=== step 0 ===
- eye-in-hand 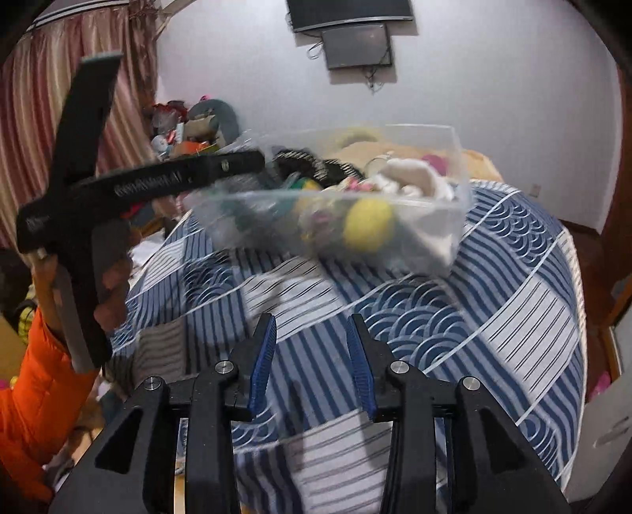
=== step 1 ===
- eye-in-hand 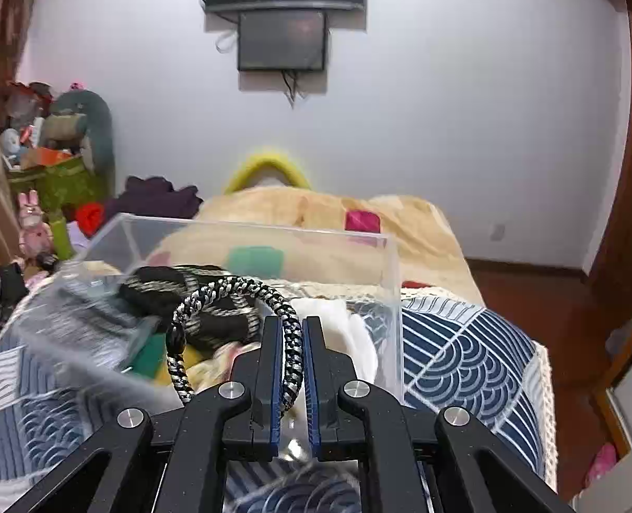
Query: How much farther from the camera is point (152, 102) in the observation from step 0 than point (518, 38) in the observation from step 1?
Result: 33.2 cm
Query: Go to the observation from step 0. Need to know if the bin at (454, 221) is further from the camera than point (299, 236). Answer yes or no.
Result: no
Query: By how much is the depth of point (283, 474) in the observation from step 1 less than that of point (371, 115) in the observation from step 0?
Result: 112.8 cm
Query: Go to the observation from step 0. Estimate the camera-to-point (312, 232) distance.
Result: 20.0 cm
